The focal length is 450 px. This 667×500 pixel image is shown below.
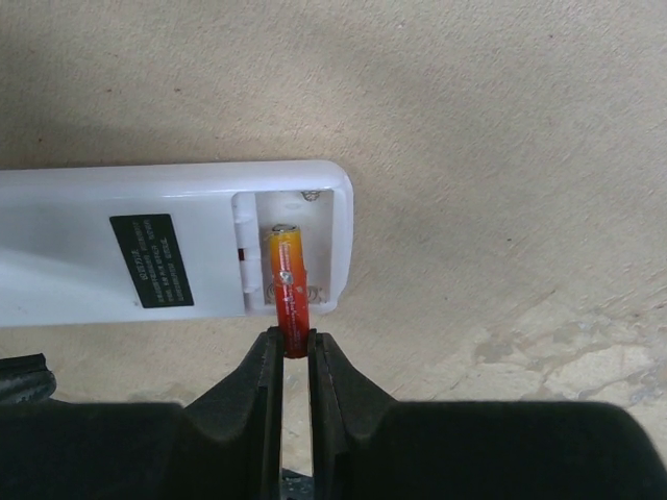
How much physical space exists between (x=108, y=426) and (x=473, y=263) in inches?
5.99

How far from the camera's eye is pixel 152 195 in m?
0.124

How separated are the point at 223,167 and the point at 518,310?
0.125 m

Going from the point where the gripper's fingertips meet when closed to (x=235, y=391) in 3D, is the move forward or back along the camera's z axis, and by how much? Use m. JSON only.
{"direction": "back", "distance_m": 0.058}

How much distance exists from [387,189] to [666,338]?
141 millimetres

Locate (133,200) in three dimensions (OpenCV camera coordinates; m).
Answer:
(-0.057, -0.014, 0.124)

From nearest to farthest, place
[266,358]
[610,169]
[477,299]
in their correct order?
1. [266,358]
2. [610,169]
3. [477,299]

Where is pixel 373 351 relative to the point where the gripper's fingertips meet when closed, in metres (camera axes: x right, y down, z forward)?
(0.028, 0.013, 0.037)

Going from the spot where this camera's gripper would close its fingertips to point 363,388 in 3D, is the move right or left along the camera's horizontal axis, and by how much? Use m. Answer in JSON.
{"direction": "right", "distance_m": 0.018}

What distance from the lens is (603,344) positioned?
194 millimetres

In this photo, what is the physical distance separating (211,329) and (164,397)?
0.141 ft

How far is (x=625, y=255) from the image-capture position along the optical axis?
0.173m

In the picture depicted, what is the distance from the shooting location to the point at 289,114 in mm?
136

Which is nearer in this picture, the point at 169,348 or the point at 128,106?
the point at 128,106

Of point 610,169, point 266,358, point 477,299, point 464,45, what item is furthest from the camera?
point 477,299

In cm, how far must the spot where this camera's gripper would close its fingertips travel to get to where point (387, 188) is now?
5.7

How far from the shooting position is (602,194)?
0.160 m

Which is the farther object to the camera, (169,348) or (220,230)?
(169,348)

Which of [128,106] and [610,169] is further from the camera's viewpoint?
[610,169]

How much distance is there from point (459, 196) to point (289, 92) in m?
0.065

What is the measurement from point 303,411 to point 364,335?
0.159 feet

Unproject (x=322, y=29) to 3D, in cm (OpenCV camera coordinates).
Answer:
(-0.3, -6.1, 12.6)

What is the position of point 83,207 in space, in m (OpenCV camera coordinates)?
(-0.071, -0.012, 0.124)

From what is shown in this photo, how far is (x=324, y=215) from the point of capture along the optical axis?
13.8cm

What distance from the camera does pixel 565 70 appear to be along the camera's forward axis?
5.45 inches

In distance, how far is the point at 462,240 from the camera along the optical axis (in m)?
0.163

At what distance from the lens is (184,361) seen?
0.178 m
